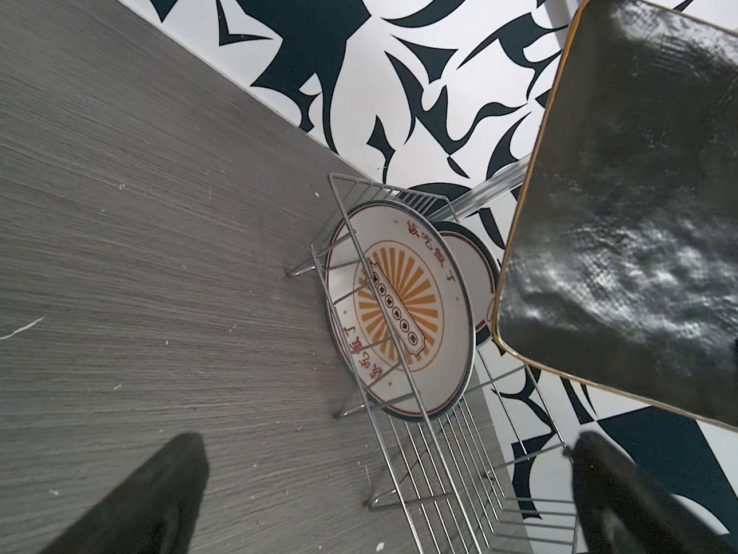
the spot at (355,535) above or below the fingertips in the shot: Below.
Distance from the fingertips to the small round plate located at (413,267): 26.9 centimeters.
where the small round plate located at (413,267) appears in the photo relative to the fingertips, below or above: Above.
